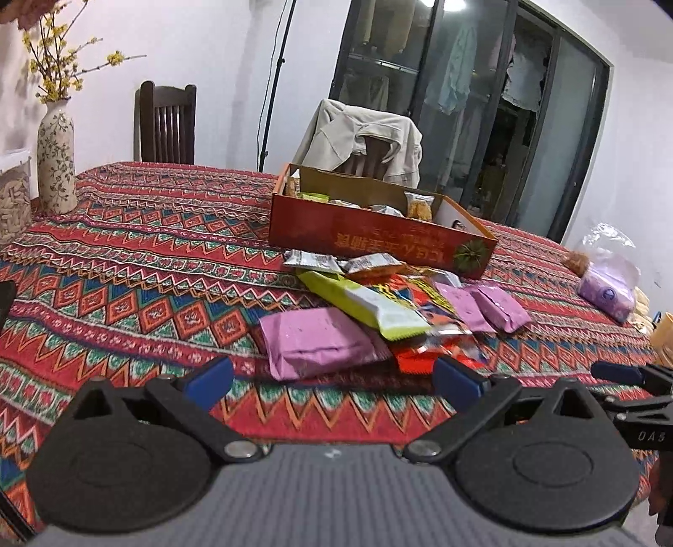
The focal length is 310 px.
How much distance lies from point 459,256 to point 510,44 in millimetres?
2325

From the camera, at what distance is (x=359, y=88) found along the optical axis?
2040 mm

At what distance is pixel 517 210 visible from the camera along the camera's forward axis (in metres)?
2.253

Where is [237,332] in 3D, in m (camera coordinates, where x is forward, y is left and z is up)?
(0.252, 0.080, -0.043)

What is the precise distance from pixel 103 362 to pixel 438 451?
23.5 cm

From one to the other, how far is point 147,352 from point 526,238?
2.981 feet

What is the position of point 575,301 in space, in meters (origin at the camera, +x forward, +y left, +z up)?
(0.472, -0.464, -0.039)

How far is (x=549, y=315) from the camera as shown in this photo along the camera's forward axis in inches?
15.65

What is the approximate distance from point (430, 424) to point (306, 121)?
1909mm

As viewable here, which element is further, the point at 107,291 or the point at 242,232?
the point at 242,232

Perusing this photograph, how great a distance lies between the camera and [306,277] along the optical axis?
1.033ft

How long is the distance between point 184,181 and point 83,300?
0.414 meters

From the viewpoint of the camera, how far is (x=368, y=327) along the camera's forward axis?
252mm

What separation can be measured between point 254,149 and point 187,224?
164.8 cm

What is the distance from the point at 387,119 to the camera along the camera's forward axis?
4.066ft

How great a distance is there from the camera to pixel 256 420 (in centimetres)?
18.6

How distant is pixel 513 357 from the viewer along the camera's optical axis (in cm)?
29.4

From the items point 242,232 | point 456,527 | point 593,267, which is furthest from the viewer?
point 593,267

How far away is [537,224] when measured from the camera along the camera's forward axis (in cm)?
232.1

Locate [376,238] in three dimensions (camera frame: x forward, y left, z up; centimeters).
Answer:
(40.0, -5.5, 5.4)

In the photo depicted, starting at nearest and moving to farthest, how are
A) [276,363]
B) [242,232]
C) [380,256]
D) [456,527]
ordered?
[456,527] → [276,363] → [380,256] → [242,232]

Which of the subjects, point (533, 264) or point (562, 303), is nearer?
point (562, 303)

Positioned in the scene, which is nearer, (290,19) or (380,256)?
(380,256)
